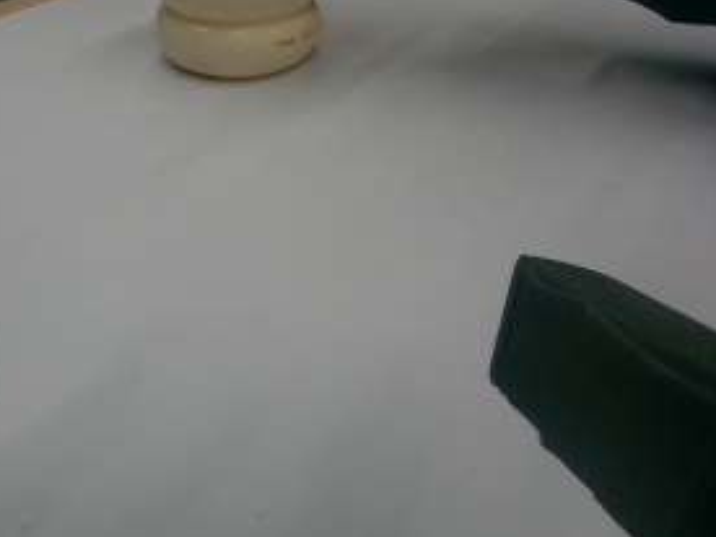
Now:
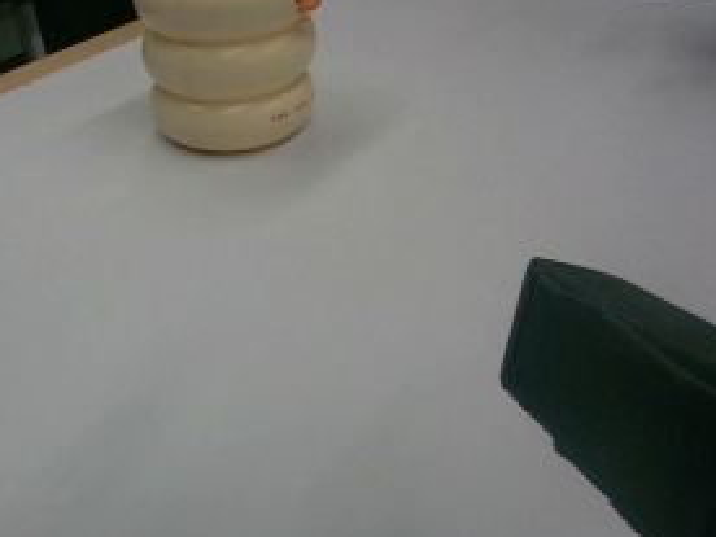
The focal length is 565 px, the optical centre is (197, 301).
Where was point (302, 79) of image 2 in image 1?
[309, 7]
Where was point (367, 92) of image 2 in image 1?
[373, 29]
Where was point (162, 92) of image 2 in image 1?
[168, 12]
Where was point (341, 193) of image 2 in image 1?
[343, 120]
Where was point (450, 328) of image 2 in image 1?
[443, 243]
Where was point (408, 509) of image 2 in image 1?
[395, 396]
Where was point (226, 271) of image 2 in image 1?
[227, 185]
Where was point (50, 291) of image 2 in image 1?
[52, 197]
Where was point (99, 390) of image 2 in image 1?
[100, 285]
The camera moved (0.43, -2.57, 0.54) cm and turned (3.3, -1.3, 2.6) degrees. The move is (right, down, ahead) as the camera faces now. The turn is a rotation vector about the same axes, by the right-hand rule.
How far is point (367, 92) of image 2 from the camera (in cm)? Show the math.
In image 1: (373, 29)
Lens distortion: small
Corrected for the turn = (373, 29) rotated by (-3.3, 1.3, -2.6) degrees = (371, 59)
Disparity in y = 59 - 92 = -33 px
Pixels from centre = 59 - 301 = -242 px
Depth = (focal length × move down - pixels from centre × move ahead) / disparity = (565 × (-2.57) - (-242) × 0.54) / (-33) = (-1452.05 - (-130.68)) / (-33) = -1321.37 / (-33) = 40.0 cm
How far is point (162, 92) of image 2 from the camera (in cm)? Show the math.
In image 1: (168, 12)
Lens distortion: small
Corrected for the turn = (168, 12) rotated by (-3.3, 1.3, -2.6) degrees = (169, 53)
Disparity in y = 53 - 92 = -39 px
Pixels from centre = 53 - 301 = -248 px
Depth = (focal length × move down - pixels from centre × move ahead) / disparity = (565 × (-2.57) - (-248) × 0.54) / (-39) = (-1452.05 - (-133.92)) / (-39) = -1318.13 / (-39) = 33.8 cm
